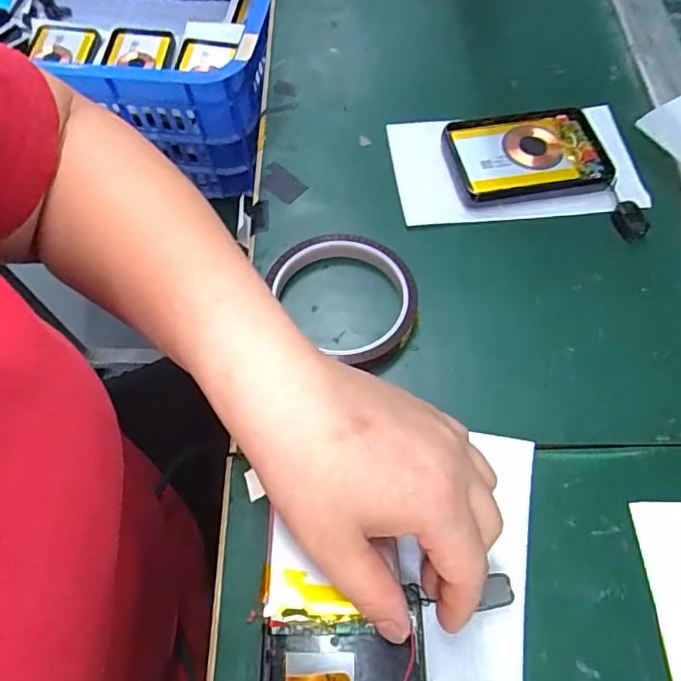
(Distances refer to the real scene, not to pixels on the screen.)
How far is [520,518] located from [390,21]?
420 millimetres

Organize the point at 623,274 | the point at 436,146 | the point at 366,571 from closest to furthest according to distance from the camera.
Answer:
1. the point at 366,571
2. the point at 623,274
3. the point at 436,146

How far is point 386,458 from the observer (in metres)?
0.199

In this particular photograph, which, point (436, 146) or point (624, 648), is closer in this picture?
point (624, 648)

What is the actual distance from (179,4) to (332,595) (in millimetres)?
909

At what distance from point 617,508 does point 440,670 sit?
119 millimetres

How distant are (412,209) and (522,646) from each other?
26.1cm

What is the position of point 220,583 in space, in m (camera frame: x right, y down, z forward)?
(-0.061, 0.123, 0.270)

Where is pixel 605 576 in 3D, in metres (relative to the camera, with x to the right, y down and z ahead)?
(0.128, 0.114, 0.258)

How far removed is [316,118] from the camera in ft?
1.356

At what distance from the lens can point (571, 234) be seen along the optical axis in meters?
0.357

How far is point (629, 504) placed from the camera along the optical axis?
0.273m

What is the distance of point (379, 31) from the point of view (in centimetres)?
46.0

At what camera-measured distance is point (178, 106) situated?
1.763 ft

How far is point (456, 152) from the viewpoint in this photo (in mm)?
381

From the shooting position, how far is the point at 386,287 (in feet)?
1.131

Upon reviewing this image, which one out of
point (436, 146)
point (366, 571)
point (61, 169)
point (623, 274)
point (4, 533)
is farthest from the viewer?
point (436, 146)

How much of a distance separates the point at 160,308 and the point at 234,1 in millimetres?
725

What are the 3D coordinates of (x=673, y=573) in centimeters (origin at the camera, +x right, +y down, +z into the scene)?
(15.9, 11.1, 25.5)

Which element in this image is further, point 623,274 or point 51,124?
point 623,274

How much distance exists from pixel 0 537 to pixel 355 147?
1.091 feet

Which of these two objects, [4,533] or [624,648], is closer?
[4,533]

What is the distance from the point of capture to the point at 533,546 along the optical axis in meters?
0.266
